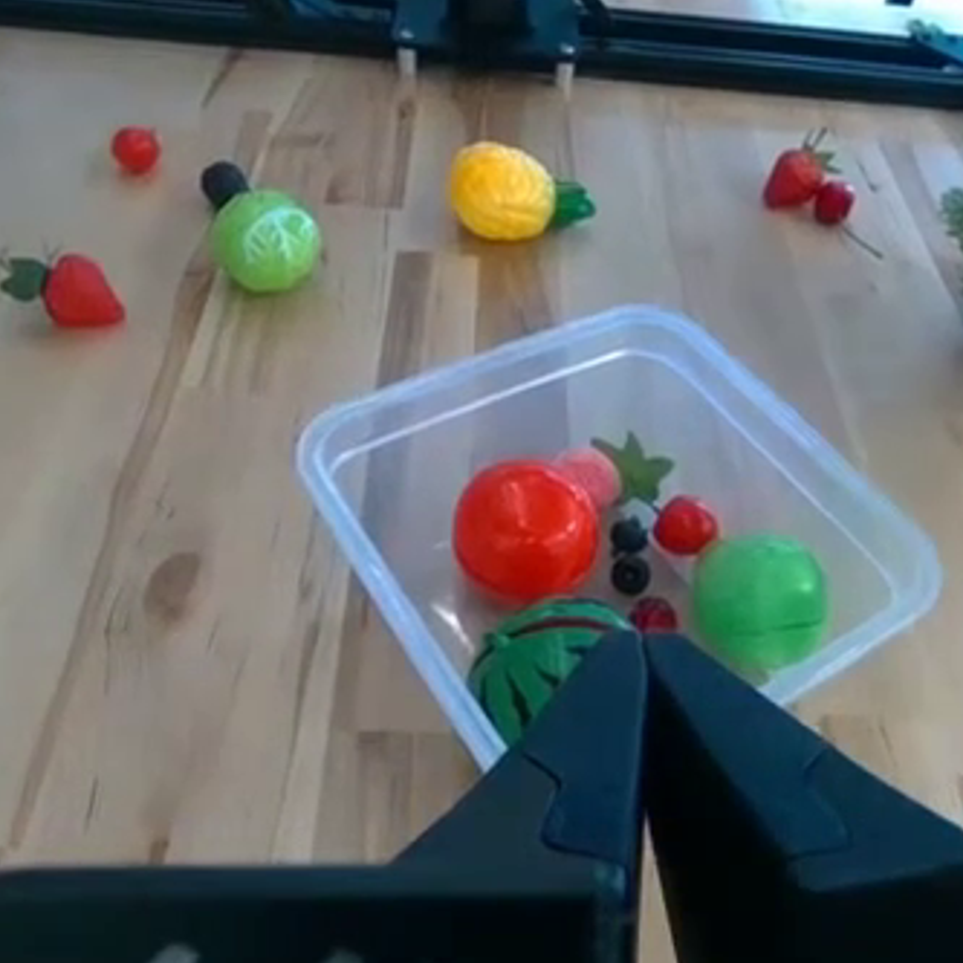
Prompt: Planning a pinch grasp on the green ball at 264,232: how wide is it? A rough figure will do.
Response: Roughly 0.05m.

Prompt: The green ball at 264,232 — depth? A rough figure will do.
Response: Roughly 0.44m.

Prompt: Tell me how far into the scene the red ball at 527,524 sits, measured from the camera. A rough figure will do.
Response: Maybe 0.33m.

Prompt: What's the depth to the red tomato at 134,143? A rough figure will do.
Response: Roughly 0.52m.

